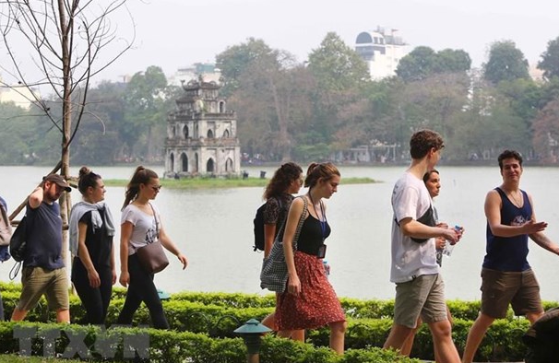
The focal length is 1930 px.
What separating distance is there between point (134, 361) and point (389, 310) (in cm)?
375

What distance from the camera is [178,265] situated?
39.9m

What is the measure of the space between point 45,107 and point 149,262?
5201 millimetres

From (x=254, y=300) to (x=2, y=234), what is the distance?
3.01m

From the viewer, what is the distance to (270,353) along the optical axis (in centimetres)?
1057

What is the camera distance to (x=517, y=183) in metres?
11.0

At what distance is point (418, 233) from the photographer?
9755mm

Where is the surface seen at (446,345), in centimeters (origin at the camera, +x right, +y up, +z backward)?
(87, -86, -1007)

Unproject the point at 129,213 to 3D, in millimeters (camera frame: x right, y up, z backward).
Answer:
(-930, -197, -11980)

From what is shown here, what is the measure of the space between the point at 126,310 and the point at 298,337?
1443mm

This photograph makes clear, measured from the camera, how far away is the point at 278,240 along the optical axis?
36.4ft

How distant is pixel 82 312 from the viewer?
14532 mm

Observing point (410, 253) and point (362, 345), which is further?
point (362, 345)

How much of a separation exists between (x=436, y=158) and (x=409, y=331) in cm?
92

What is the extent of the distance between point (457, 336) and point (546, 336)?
4565 mm

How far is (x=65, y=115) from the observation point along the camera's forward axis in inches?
624

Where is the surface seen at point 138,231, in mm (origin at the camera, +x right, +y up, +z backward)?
(-876, -313, -12023)

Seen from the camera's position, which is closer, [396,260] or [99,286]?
[396,260]

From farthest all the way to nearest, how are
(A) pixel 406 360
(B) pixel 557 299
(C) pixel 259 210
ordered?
(B) pixel 557 299, (C) pixel 259 210, (A) pixel 406 360

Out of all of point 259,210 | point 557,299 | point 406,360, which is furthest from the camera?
point 557,299

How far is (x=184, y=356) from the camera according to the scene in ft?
36.7

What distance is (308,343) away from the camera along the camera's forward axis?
1144 cm

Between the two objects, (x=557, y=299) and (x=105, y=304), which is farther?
(x=557, y=299)
